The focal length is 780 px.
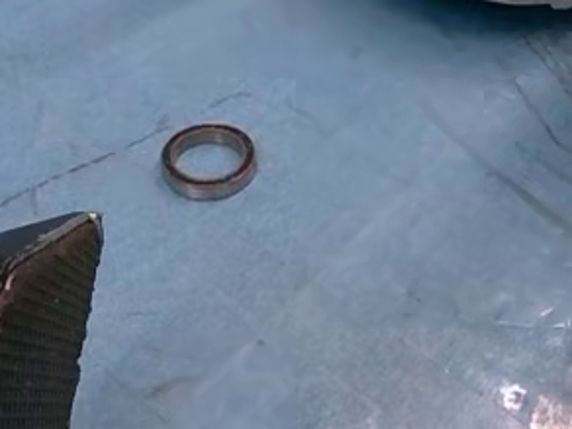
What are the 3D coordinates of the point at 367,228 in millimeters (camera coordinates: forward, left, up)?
(154, -16, -3)

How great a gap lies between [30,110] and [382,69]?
85 mm

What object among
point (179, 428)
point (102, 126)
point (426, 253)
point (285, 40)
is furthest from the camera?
point (285, 40)

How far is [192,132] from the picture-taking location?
0.17 meters

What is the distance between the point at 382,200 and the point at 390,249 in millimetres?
13

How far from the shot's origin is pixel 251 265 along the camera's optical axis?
0.485ft

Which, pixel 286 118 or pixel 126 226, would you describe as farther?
pixel 286 118

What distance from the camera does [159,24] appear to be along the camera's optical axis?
203mm

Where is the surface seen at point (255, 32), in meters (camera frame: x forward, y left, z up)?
(0.201, 0.008, 0.048)

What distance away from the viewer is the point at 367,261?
148 millimetres

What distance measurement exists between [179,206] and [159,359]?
3.6 centimetres

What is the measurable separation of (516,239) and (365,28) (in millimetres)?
78

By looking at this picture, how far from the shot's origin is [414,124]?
17.5cm

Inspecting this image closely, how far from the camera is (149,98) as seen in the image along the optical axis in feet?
0.60

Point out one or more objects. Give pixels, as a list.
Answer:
- small loose metal ring (208, 161)

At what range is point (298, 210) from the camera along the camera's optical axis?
15.7 centimetres

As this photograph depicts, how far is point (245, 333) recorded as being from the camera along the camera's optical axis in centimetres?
13.8

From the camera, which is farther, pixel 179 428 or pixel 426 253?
pixel 426 253
